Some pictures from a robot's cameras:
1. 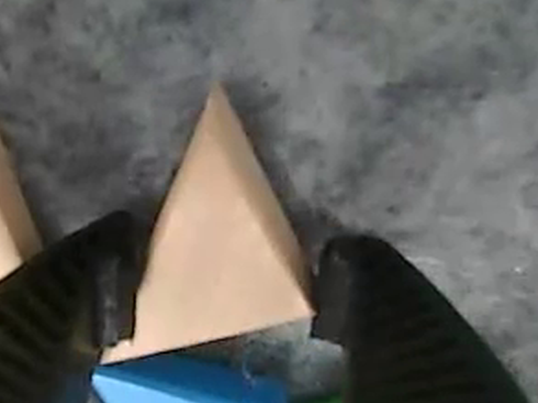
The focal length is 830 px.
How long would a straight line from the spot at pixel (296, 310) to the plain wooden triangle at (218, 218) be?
19mm
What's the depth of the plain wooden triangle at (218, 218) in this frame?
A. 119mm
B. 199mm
A
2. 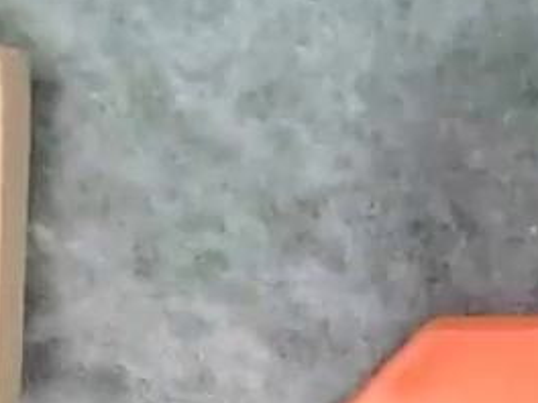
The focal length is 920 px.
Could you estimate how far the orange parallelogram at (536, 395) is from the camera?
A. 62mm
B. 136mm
B
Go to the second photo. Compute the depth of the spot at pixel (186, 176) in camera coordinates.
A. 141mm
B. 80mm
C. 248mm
A
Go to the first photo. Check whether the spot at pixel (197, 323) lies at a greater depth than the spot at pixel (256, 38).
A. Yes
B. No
A
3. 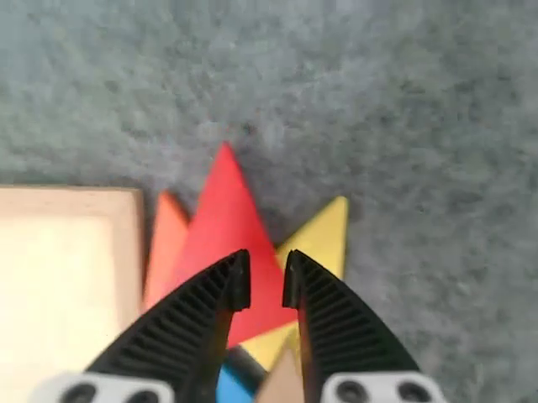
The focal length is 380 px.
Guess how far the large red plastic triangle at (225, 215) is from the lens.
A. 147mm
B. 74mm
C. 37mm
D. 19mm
A
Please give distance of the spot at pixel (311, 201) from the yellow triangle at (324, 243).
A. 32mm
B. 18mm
B
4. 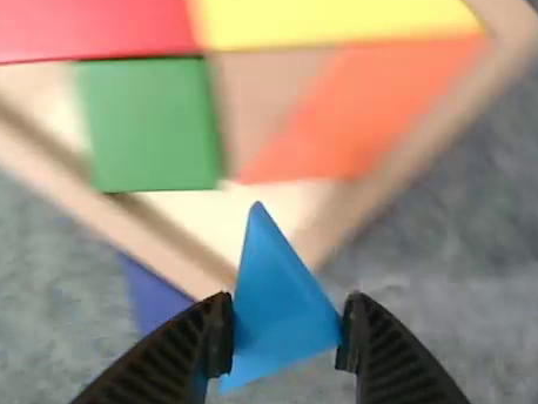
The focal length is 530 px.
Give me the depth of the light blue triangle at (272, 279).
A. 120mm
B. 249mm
A
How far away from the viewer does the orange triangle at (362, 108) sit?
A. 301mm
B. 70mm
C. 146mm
C
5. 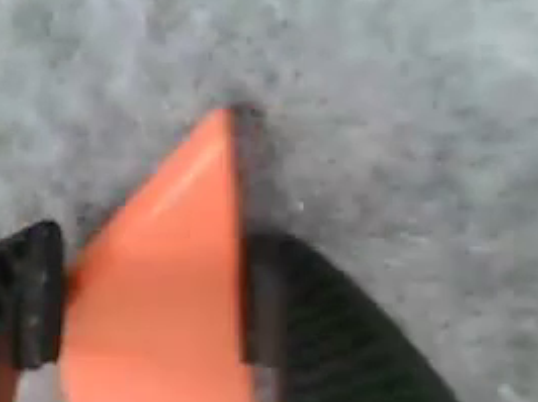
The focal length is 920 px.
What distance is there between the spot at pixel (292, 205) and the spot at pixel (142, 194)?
20mm
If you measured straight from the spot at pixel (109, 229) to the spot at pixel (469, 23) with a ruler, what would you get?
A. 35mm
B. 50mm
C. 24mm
B
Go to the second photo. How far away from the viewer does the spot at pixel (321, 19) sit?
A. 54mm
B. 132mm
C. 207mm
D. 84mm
B
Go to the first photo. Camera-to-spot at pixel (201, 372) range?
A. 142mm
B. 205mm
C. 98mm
A
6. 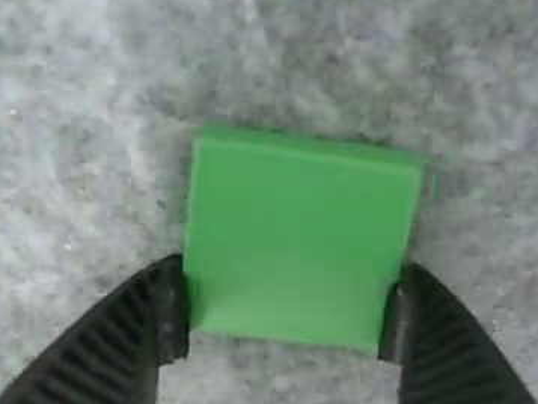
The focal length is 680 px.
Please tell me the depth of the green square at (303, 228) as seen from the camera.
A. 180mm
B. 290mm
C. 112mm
C
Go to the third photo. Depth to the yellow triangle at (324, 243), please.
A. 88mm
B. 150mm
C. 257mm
B
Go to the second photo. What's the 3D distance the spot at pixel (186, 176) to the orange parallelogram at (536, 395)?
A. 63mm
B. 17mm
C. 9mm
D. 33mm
A
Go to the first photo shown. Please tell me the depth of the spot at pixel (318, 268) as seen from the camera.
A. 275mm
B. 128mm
B
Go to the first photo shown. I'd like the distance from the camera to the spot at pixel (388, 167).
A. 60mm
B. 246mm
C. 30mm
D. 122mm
D
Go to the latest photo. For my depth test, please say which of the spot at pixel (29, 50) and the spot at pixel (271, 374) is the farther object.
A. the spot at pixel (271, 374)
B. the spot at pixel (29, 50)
A
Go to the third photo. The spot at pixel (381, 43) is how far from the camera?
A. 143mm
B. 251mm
A
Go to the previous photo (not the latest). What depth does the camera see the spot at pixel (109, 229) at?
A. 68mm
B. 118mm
B
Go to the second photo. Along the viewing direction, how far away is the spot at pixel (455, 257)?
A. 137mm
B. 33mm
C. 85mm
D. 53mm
A
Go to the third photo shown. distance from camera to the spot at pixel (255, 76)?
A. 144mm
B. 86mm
A
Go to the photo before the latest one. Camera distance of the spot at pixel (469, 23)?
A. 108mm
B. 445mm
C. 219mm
A
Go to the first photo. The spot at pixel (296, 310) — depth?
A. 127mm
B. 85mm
A
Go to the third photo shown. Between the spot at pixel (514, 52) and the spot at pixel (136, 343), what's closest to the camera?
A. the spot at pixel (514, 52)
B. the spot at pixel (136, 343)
B
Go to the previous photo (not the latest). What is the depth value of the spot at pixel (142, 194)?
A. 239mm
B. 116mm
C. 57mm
B
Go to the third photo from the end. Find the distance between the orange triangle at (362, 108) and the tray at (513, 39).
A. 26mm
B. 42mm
B
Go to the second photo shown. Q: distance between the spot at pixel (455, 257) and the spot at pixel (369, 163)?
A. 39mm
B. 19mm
B
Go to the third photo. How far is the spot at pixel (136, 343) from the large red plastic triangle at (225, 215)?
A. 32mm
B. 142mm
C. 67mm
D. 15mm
C
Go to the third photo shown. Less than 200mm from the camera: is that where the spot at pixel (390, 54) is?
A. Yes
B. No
A
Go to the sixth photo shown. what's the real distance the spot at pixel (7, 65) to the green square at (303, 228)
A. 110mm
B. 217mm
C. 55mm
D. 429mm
C
